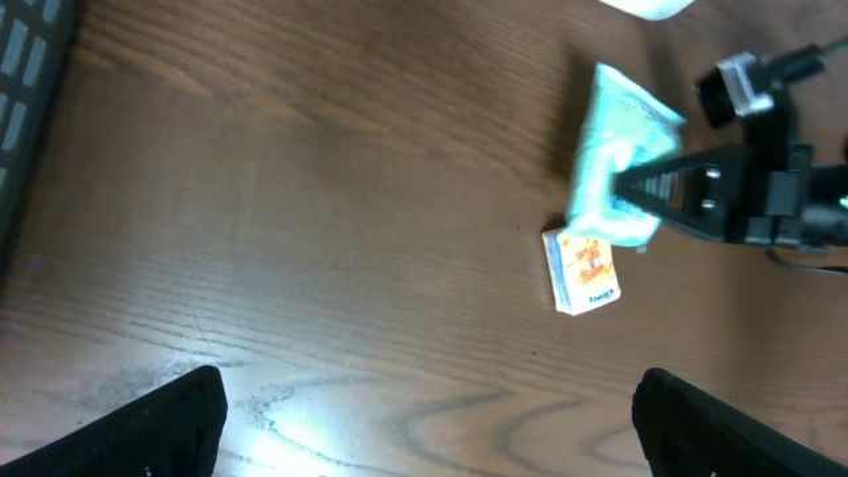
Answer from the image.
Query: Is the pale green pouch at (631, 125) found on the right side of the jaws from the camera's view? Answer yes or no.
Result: yes
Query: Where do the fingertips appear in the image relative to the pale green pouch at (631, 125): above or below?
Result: below
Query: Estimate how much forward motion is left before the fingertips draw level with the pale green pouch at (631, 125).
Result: approximately 248 mm
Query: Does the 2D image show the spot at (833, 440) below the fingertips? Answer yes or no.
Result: yes
